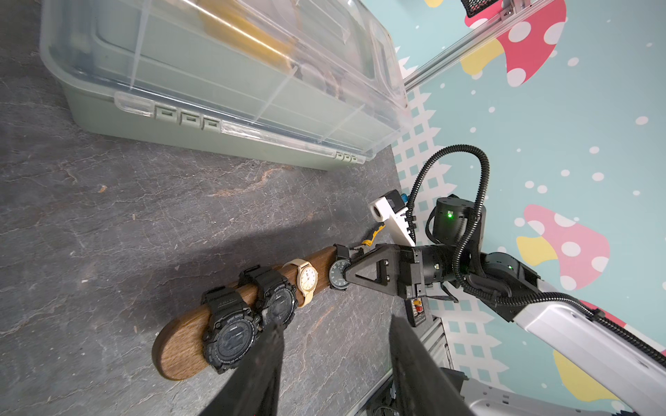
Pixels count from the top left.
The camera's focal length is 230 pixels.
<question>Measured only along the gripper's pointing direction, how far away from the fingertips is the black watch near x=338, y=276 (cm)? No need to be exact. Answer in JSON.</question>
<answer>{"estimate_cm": 20}</answer>
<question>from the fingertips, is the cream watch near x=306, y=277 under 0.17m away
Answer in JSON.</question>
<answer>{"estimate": false}</answer>
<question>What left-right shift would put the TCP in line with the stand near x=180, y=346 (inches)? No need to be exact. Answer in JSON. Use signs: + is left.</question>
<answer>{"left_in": 5}</answer>
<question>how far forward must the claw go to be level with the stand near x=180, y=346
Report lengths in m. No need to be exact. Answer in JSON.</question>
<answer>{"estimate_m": 0.06}</answer>
